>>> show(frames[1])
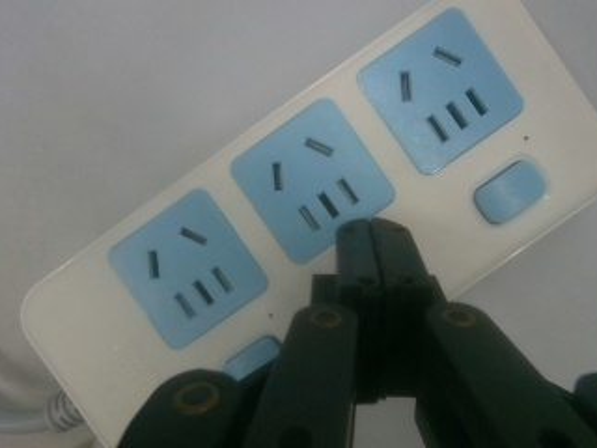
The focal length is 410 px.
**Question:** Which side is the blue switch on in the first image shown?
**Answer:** Right.

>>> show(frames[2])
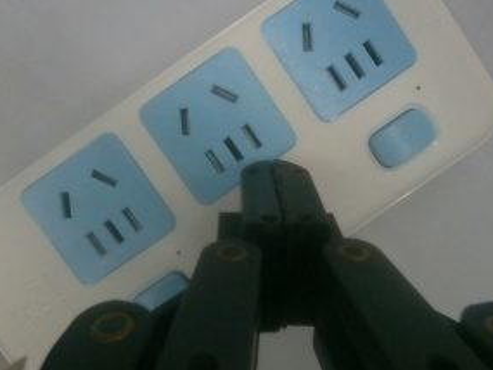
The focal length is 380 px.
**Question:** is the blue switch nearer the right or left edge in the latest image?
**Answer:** Right.

